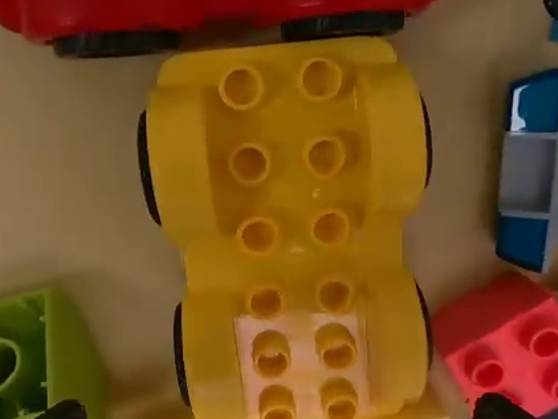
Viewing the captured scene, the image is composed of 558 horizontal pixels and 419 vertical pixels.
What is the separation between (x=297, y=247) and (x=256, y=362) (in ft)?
0.094

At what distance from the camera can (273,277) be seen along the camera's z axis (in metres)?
0.121

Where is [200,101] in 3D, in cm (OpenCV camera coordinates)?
(-1.6, -2.2, 10.8)

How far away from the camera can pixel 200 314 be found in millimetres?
119

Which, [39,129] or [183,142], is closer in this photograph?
[183,142]

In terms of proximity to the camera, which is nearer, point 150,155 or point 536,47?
point 150,155

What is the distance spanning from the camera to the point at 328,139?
4.43 inches

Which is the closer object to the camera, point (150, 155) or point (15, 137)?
point (150, 155)

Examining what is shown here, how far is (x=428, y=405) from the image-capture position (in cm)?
13.9

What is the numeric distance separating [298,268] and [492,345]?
57 millimetres

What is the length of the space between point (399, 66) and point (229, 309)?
0.215ft

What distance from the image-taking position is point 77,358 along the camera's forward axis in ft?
0.440

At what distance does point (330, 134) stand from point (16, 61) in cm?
7.9

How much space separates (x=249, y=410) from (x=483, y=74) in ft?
0.338

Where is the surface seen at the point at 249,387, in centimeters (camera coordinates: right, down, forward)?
(-0.7, 4.3, 12.1)

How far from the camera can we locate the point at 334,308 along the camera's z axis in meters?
0.119

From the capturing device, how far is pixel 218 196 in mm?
115

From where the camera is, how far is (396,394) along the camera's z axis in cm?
12.1

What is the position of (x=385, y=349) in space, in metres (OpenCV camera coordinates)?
(0.025, 0.032, 0.118)

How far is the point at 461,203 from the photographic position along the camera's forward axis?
0.469 ft
